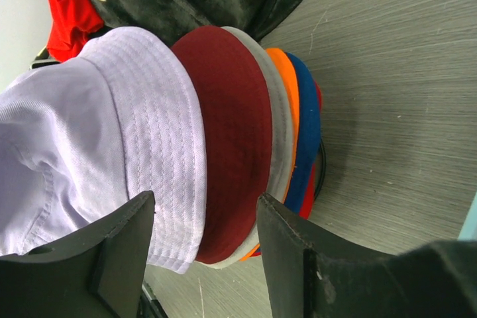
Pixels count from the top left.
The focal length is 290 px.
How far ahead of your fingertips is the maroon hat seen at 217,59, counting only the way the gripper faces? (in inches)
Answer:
The maroon hat seen at 217,59: 5.3 inches.
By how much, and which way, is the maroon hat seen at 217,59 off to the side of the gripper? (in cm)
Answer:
My estimate is 1.0 centimetres to the right.
